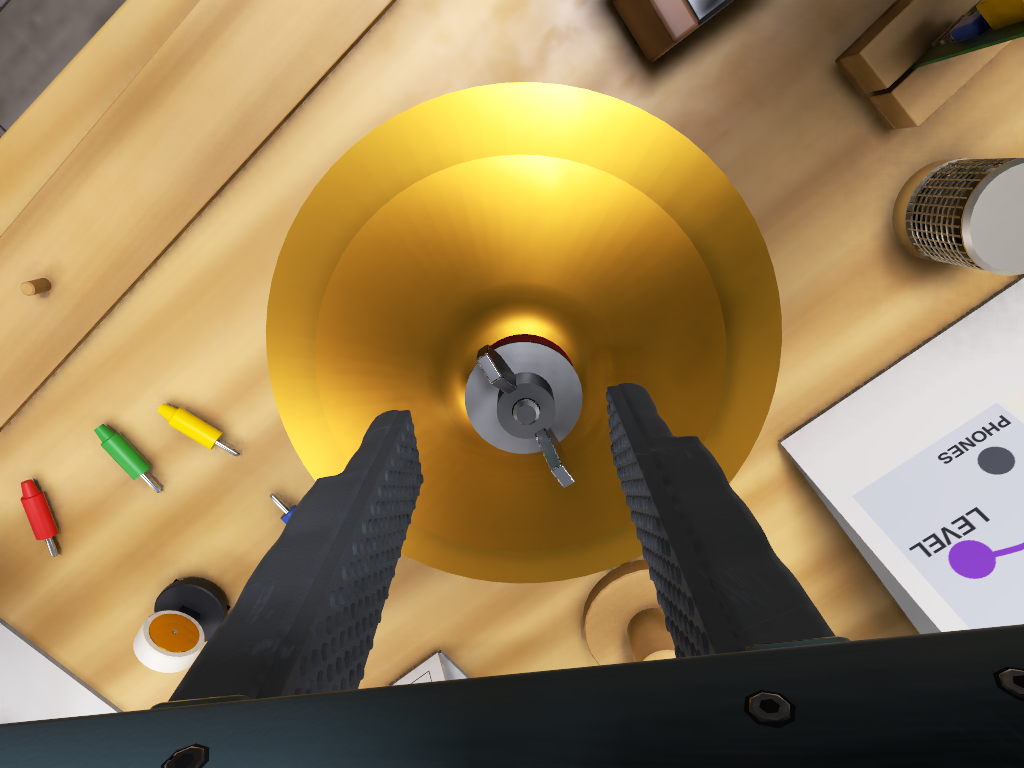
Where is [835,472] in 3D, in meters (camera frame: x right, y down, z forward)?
(0.165, 0.045, 0.349)

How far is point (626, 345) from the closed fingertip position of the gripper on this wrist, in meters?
0.059

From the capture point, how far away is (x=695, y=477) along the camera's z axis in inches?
5.43

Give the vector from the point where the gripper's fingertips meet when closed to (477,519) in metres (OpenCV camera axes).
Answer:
(-0.014, 0.037, 0.058)

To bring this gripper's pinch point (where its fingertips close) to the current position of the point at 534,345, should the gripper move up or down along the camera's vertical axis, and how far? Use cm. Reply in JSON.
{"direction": "up", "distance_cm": 2.7}

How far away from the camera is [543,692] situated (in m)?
0.072

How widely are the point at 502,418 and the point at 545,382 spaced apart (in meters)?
0.018

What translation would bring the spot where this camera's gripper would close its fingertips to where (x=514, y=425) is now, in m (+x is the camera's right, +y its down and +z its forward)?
(0.001, -0.002, 0.003)

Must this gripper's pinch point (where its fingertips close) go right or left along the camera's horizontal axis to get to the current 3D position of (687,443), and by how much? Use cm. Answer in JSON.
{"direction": "right", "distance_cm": 4.0}

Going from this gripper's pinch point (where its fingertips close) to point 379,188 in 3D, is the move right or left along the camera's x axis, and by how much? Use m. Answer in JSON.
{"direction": "left", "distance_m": 0.048}

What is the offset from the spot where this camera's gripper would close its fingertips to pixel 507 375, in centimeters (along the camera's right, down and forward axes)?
(-0.2, -1.8, -0.6)

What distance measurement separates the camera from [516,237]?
9.10 inches

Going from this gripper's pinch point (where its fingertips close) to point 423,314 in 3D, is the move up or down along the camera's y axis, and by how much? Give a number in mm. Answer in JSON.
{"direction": "up", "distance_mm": 39}

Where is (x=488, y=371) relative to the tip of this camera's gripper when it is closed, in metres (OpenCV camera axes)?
(-0.007, -0.019, -0.014)

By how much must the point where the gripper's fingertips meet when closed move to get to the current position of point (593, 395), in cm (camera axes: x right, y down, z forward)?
(2.8, -1.1, 3.0)

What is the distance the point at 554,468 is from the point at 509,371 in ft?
0.107

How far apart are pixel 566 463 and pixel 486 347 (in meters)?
0.044

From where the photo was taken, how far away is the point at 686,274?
238 mm

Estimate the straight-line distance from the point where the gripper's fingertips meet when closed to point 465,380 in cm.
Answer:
3.5

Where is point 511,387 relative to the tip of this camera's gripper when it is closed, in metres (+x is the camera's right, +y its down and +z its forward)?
(0.000, -0.014, -0.004)
